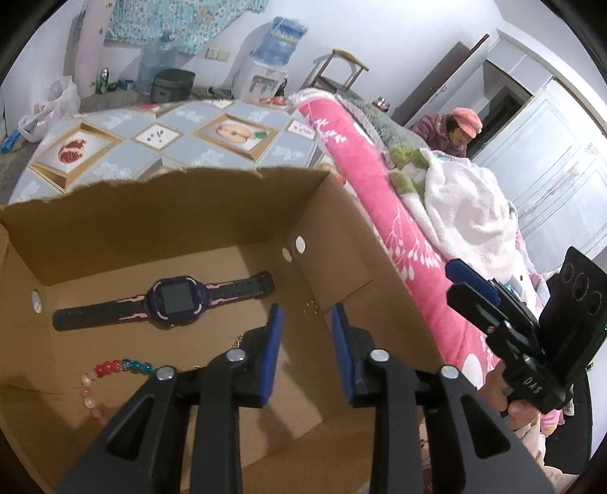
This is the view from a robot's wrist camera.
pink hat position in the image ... (463,122)
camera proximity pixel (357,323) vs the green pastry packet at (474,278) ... not found
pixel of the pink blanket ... (379,213)
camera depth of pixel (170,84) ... 34.7 inches
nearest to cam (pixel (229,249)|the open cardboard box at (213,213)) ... the open cardboard box at (213,213)
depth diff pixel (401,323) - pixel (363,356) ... 4.0 inches
